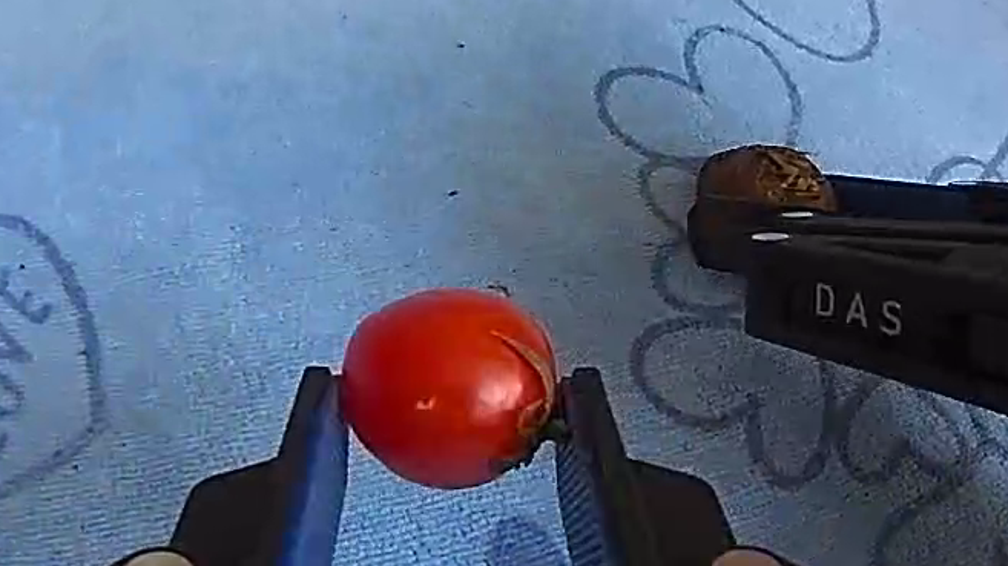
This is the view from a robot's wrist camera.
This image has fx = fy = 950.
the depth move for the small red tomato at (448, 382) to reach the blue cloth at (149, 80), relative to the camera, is farther
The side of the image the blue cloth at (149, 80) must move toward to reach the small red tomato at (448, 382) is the right.
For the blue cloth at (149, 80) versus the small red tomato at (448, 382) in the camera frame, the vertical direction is up.
